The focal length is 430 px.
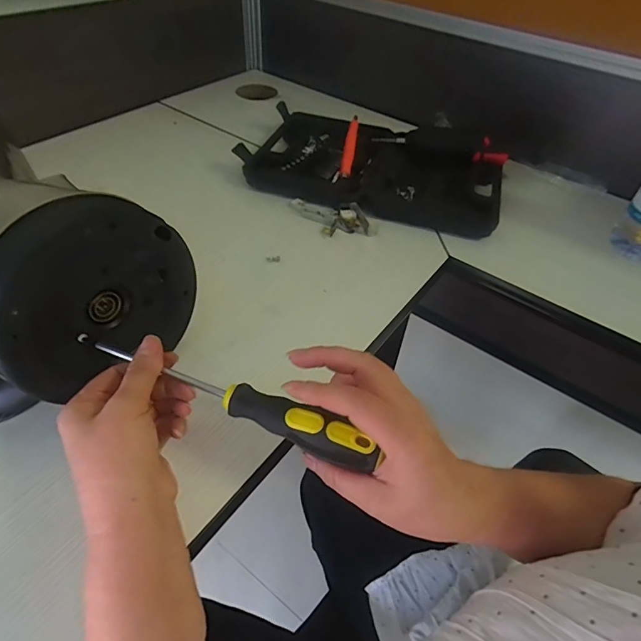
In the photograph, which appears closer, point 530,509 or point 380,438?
point 380,438

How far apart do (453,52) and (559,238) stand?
0.337m

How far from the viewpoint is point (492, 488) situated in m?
0.275

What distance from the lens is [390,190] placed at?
0.588 metres

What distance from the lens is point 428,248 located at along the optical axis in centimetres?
52.7

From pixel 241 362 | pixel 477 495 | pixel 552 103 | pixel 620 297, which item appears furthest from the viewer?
pixel 552 103

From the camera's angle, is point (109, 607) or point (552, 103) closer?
point (109, 607)

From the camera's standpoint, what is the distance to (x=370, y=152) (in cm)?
63.5

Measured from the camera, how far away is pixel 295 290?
0.464m

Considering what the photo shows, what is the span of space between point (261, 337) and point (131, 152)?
405mm

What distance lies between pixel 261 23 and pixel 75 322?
0.798 meters

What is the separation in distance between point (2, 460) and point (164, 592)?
7.46 inches

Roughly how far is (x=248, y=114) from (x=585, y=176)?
547 mm

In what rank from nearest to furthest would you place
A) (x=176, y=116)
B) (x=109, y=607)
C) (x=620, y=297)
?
(x=109, y=607) < (x=620, y=297) < (x=176, y=116)

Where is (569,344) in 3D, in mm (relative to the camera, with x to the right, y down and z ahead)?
(302, 29, 518)

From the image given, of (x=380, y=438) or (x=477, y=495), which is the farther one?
(x=477, y=495)

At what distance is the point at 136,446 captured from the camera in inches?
9.73

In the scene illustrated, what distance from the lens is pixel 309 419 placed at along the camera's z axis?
25.8 cm

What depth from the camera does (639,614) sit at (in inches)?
7.75

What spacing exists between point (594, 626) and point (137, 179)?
644 mm

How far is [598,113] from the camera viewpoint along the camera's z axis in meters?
0.586

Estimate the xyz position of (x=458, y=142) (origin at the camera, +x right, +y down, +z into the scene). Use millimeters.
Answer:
(197, -255, 611)

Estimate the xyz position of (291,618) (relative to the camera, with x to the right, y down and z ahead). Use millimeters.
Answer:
(-58, 609, 878)
